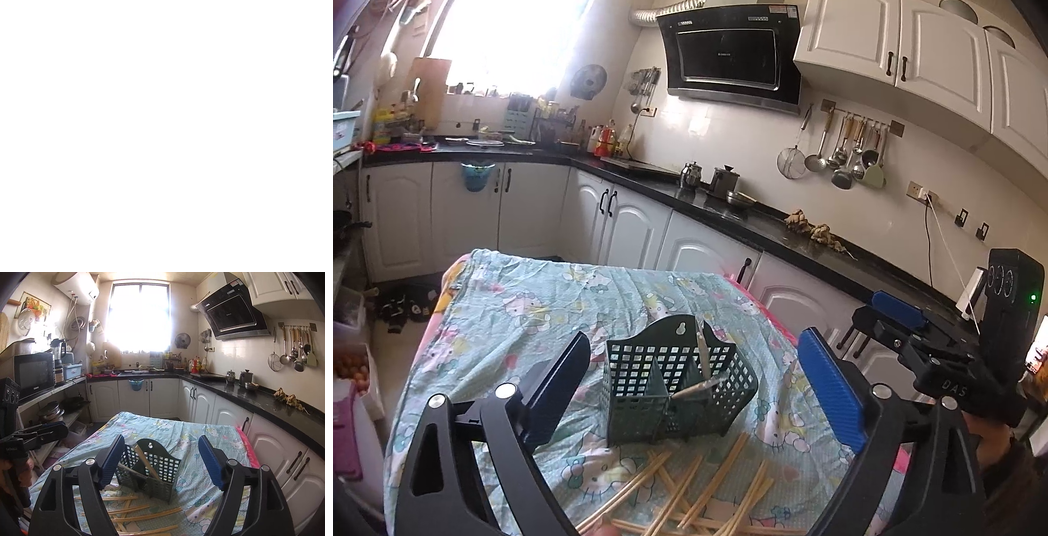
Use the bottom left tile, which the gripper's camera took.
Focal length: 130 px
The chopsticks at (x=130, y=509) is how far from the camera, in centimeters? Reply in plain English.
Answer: Measured from the camera, the chopsticks at (x=130, y=509) is 24.0 centimeters away.
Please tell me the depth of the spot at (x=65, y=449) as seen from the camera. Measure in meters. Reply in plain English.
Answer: The distance between the lens and the spot at (x=65, y=449) is 0.783 meters.
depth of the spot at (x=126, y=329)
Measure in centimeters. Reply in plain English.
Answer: Looking through the camera, the spot at (x=126, y=329) is about 184.5 centimeters away.
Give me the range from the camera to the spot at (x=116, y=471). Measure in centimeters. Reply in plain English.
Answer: The camera sees the spot at (x=116, y=471) at a depth of 30.4 centimeters.
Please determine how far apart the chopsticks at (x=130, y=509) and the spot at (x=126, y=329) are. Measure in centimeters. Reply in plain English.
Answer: Taking depth into account, the chopsticks at (x=130, y=509) and the spot at (x=126, y=329) are 234.2 centimeters apart.
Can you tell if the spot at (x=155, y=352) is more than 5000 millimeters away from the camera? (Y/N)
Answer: N
